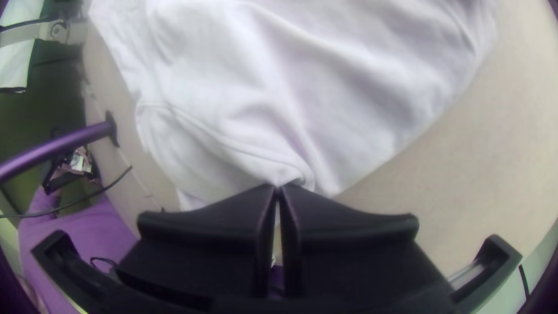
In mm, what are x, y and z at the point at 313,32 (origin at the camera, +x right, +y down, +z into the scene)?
(19, -56, 100)

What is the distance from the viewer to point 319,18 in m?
0.097

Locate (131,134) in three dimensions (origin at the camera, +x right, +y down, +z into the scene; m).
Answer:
(-0.207, 0.001, 0.223)

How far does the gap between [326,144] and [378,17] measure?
0.077m

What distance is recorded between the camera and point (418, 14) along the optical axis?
73mm

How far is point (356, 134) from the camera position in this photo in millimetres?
101

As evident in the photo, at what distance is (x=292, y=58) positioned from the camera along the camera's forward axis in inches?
4.16

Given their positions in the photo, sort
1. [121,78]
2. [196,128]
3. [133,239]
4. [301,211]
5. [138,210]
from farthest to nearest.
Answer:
[133,239] > [138,210] > [121,78] > [196,128] > [301,211]

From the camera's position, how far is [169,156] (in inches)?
5.42

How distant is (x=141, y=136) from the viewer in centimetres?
14.9

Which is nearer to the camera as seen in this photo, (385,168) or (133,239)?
(385,168)

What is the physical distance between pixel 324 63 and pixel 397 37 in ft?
0.146

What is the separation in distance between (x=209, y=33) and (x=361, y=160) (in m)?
0.122

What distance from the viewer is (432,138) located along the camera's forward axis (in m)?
0.092

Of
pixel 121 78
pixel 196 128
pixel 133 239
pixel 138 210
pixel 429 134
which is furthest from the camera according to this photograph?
pixel 133 239

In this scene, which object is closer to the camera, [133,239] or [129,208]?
[129,208]

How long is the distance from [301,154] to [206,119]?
0.059 metres

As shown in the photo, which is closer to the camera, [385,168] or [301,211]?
[301,211]

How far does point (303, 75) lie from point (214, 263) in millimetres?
96

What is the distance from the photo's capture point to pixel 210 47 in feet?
0.380

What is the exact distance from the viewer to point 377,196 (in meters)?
0.115

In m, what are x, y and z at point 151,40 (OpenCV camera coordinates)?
(-0.123, -0.090, 0.148)

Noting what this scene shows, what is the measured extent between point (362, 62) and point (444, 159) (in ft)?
0.257
